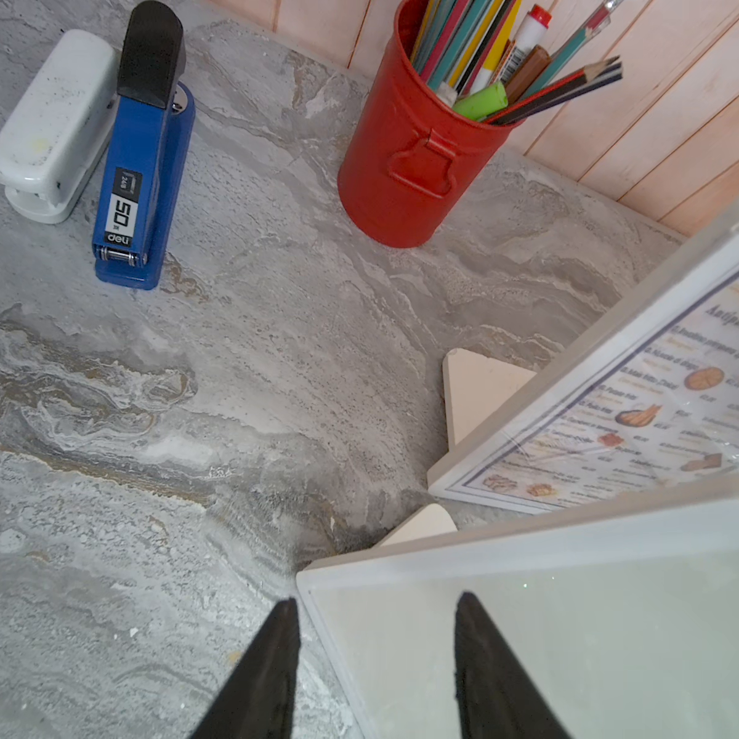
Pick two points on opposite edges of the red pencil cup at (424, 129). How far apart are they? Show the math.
Real span ≈ 8.6 cm
Endpoints: (364, 107), (492, 154)
Apparent span = sqrt((492 - 364)^2 + (154 - 107)^2) = 136 px
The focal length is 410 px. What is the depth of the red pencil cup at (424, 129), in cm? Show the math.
Depth = focal length * real span / apparent span = 410 * 8.6 / 136 = 25.9 cm
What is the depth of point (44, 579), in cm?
19.6
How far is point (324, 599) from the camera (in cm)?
21.3
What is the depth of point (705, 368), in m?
0.176
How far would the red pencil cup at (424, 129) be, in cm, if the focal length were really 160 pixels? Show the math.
Depth = focal length * real span / apparent span = 160 * 8.6 / 136 = 10.1 cm
